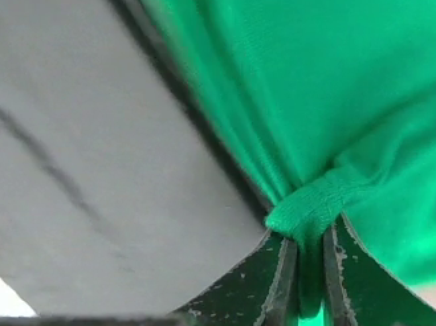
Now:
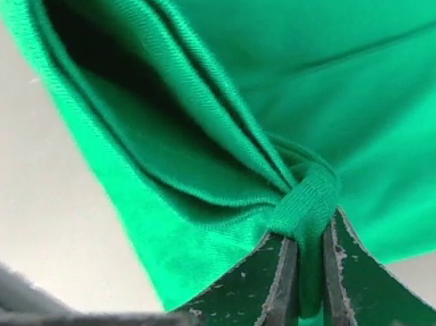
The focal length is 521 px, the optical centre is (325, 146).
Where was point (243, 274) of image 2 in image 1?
on the gripper
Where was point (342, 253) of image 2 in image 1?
on the gripper
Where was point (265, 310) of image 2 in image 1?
on the gripper
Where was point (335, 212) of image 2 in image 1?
on the gripper
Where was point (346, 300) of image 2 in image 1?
on the gripper
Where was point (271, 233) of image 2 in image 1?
on the gripper
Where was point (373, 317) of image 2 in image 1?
on the gripper
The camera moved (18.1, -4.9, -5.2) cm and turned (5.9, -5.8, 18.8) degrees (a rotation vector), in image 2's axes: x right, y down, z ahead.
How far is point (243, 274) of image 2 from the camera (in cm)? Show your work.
Match in image 1: it moves with the camera, so can't triangulate
Estimated depth ≈ 9.3 cm
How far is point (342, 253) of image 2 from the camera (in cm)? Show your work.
Match in image 1: it moves with the camera, so can't triangulate
Estimated depth ≈ 10.4 cm
